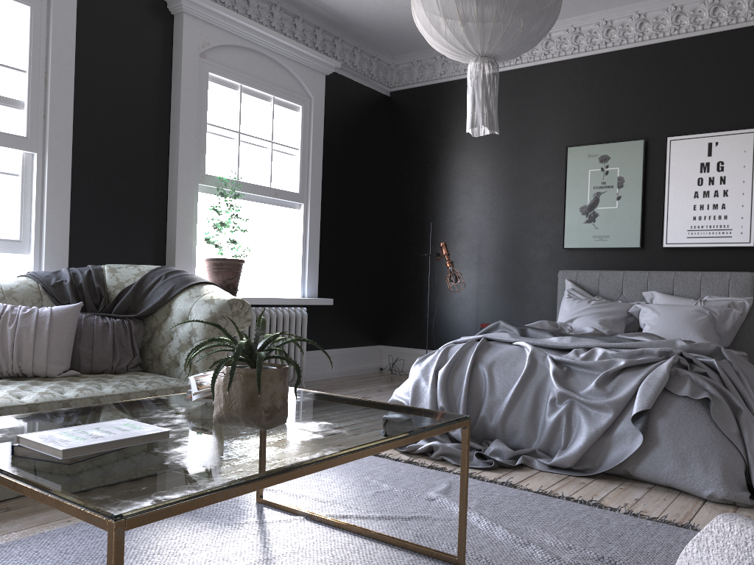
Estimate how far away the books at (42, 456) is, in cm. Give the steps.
Endpoints: (13, 444), (116, 451)
Physical span ≈ 27.8 cm
Apparent span = sqrt((116 - 13)^2 + (451 - 444)^2) = 103 px
Focal length ≈ 650 px
Depth = focal length * physical span / apparent span = 650 * 27.8 / 103 = 175.4 cm
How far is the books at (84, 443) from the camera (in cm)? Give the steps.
Endpoints: (18, 454), (169, 430)
Physical span ≈ 40.2 cm
Apparent span = sqrt((169 - 18)^2 + (454 - 430)^2) = 153 px
Depth = focal length * physical span / apparent span = 650 * 40.2 / 153 = 170.8 cm
